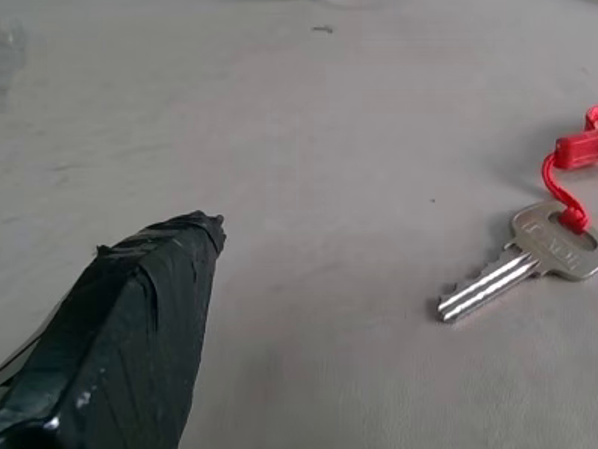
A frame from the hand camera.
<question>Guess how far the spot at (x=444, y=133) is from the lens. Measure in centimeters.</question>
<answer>19.4 cm</answer>
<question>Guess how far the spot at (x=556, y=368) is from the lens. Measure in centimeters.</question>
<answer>13.0 cm</answer>
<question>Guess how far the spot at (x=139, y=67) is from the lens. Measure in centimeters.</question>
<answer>22.3 cm</answer>
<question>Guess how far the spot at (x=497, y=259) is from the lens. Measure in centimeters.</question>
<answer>15.2 cm</answer>
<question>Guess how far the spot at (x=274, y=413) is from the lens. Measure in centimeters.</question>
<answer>12.5 cm</answer>
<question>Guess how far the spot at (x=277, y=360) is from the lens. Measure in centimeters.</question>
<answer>13.4 cm</answer>
